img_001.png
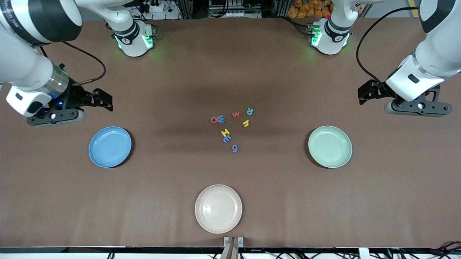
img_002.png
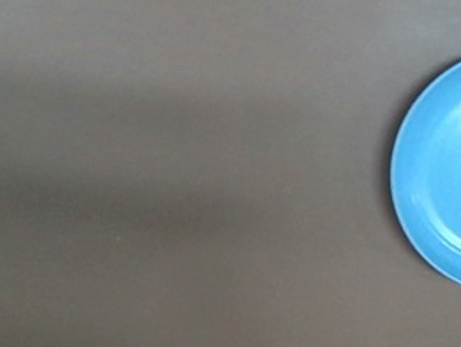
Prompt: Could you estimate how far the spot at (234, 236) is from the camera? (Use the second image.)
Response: approximately 21.8 inches

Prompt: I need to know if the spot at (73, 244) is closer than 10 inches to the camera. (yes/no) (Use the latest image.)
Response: no

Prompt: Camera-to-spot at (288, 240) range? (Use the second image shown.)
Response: approximately 21.6 inches

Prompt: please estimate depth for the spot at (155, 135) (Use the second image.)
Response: approximately 21.6 inches

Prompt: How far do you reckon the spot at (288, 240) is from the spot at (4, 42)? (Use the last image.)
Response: approximately 11.3 inches

